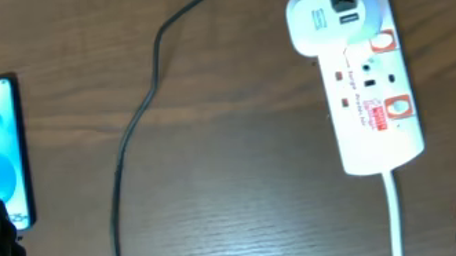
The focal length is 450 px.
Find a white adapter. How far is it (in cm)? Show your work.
Pixel: (349, 37)
Endpoints: (317, 58), (399, 37)
Span in the image = sqrt((399 - 317)**2 + (58 - 37)**2) = 85 px
Actual span ~ 6.6 cm
Distance = focal length * actual span / span in the image = 450 * 6.6 / 85 = 34.9 cm
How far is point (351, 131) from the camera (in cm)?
36.0
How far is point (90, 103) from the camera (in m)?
0.450
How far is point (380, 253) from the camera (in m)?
0.375
